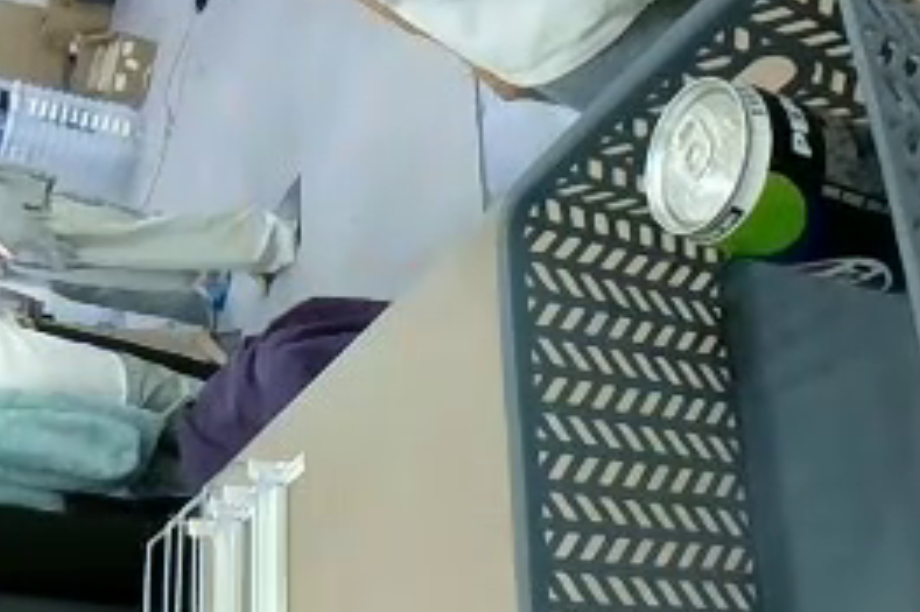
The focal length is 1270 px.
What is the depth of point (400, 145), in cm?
331.2
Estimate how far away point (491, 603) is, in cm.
76.3
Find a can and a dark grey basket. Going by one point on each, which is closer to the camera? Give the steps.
Can: at (753, 176), depth ≈ 43.4 cm
Dark grey basket: at (848, 529), depth ≈ 50.2 cm
Depths: 43.4 < 50.2
Answer: can
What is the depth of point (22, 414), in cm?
233.5
